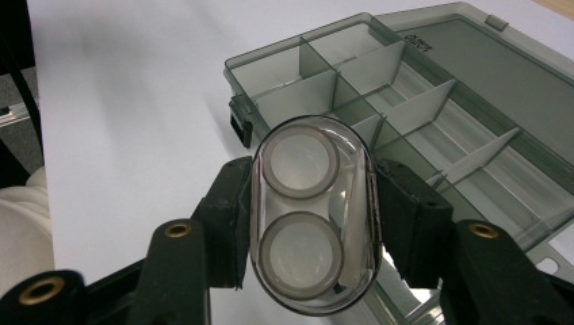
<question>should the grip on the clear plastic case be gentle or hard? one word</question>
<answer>Gentle</answer>
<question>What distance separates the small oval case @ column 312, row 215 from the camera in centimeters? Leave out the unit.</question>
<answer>7.8</answer>
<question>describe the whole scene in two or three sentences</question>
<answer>Two dark gripper fingers with brass-coloured fittings are pinching a transparent rounded case from both sides. Behind it on a white surface is an open, smoky-grey plastic organizer whose visible compartments look empty. Something white and rounded is partly visible at the left edge, off the table.</answer>
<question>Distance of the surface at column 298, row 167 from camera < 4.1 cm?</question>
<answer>no</answer>
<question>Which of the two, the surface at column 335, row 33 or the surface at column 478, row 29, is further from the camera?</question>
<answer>surface at column 478, row 29</answer>
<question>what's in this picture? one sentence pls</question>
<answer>A gripper with two black fingers is holding a small clear oval case with two round caps inside, above a white table with an open compartment box on it.</answer>
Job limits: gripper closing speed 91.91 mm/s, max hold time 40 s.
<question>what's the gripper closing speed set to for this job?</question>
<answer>The gripper closing speed is set to 91.91 mm/s.</answer>
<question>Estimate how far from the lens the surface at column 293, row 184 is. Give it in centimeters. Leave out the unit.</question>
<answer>8.2</answer>
